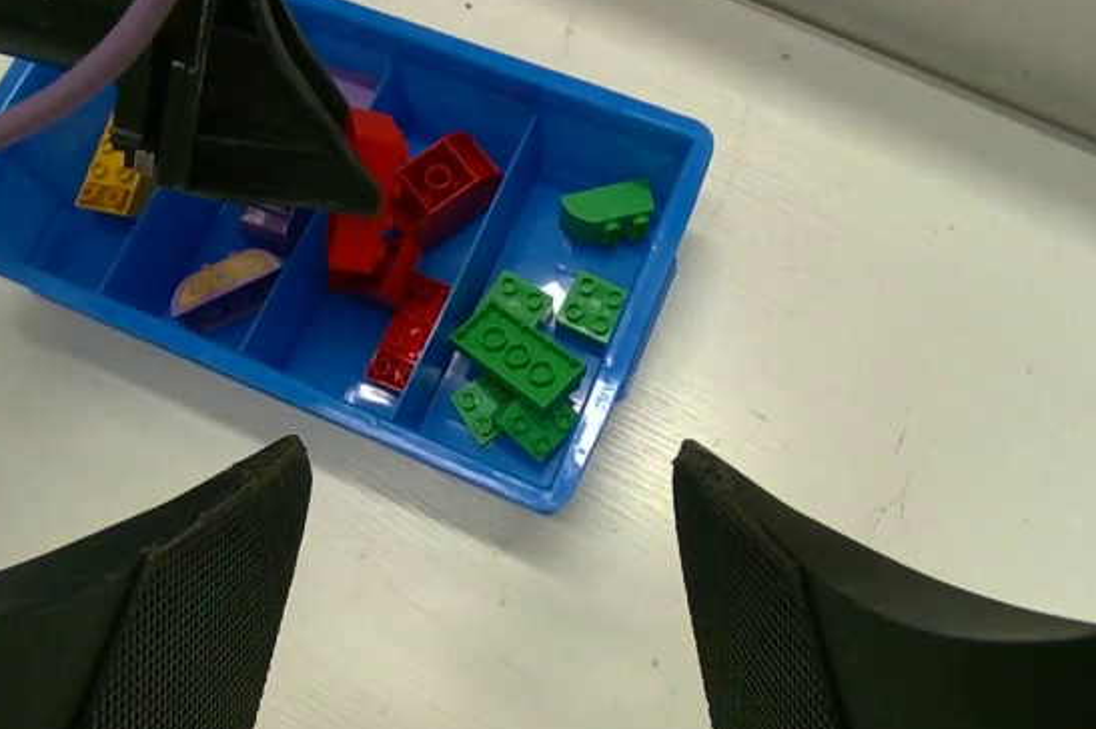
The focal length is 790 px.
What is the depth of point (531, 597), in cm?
40.3
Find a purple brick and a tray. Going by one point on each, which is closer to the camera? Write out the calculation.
Purple brick: at (223, 285), depth ≈ 41.3 cm
Tray: at (672, 127), depth ≈ 37.3 cm
Depths: 37.3 < 41.3
Answer: tray
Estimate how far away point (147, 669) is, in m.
0.088
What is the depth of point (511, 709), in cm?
39.0
